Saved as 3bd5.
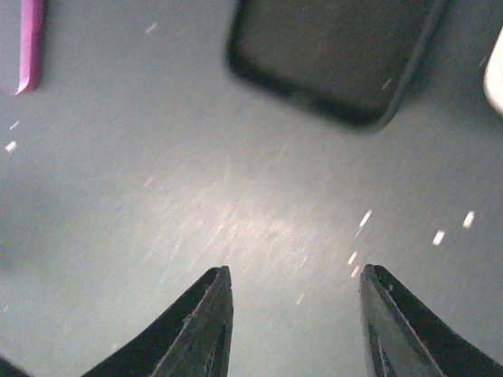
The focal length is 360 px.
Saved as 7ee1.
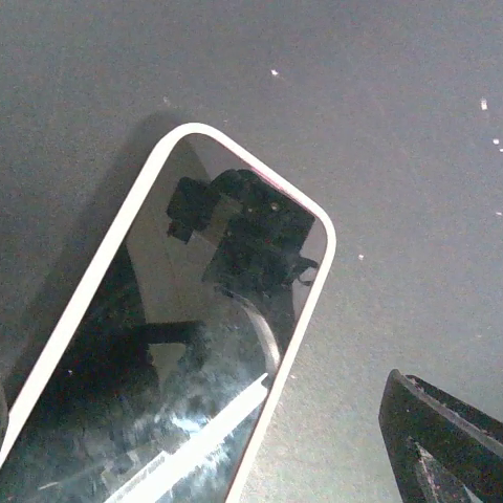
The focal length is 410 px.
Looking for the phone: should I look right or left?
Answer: left
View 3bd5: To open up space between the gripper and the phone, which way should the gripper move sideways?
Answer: left
